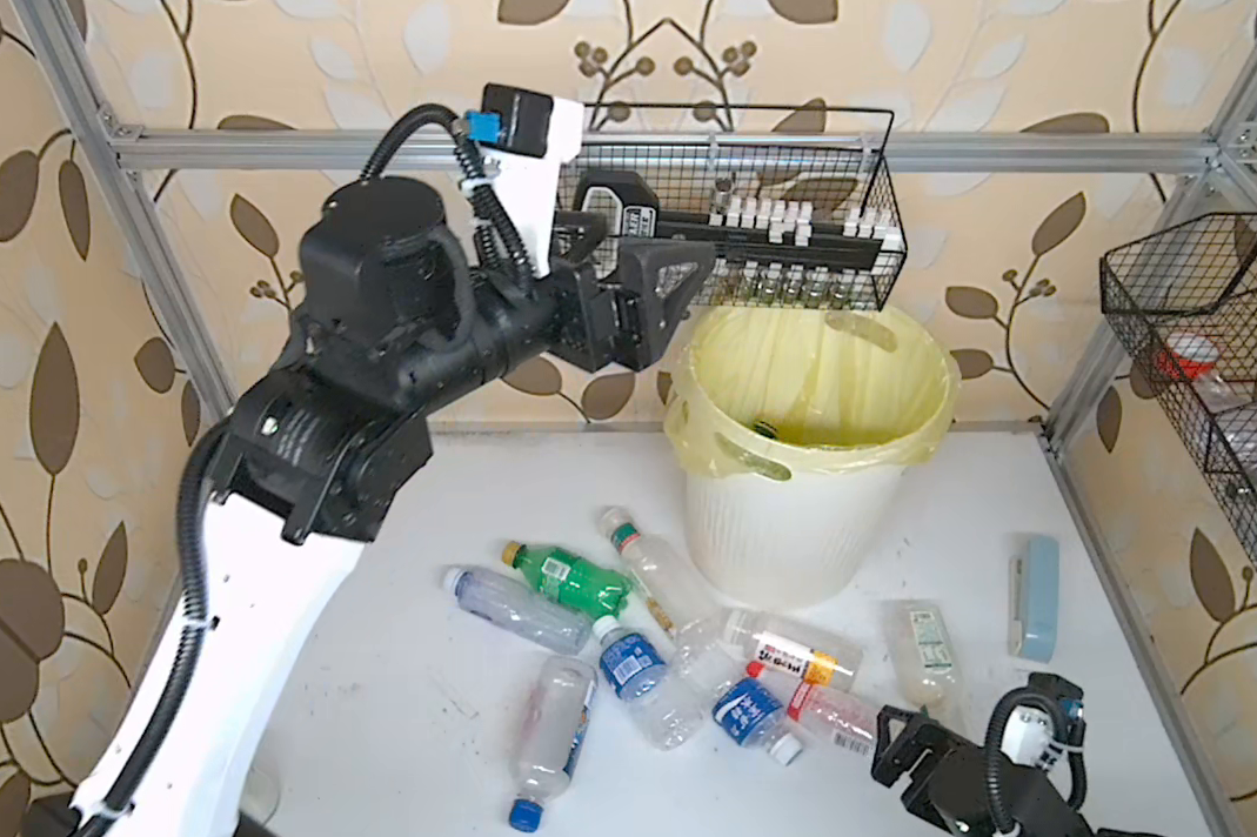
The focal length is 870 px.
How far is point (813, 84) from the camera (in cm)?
89.6
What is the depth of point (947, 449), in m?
0.88
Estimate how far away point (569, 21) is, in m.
0.84
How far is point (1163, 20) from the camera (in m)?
0.84
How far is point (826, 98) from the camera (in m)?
0.90
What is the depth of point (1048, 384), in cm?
119.8
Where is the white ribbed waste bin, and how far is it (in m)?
(789, 543), 0.929 m
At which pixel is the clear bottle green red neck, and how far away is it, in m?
(660, 578), 1.026 m
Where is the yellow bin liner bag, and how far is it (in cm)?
(779, 393), 106.0 cm
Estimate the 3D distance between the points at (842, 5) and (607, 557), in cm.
63.6
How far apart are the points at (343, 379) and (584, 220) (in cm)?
20.8
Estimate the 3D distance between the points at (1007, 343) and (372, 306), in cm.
100.4
